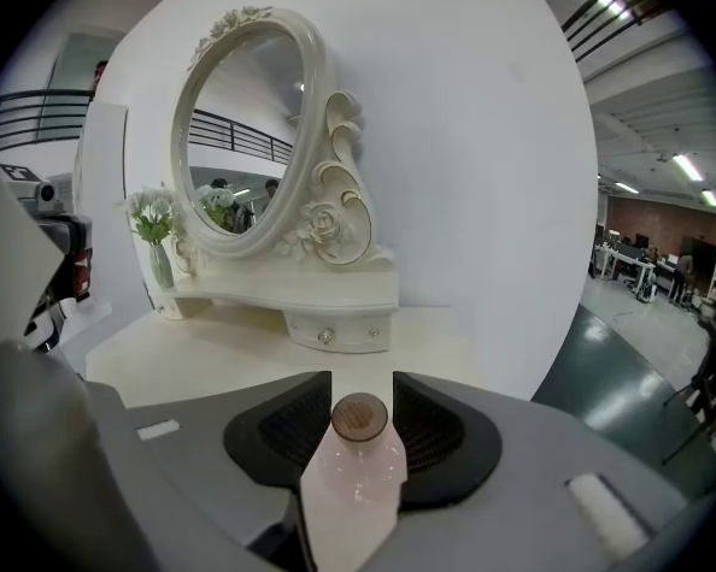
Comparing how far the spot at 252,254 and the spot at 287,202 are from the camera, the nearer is the spot at 287,202.
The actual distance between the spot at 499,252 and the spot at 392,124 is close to 31.4 cm.
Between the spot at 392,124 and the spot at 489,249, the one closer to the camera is the spot at 392,124.
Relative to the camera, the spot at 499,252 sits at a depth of 30.6 cm.
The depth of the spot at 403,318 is 34.5 cm.
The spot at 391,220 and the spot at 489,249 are 20.6 cm apart.
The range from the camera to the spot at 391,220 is 31.4 cm.
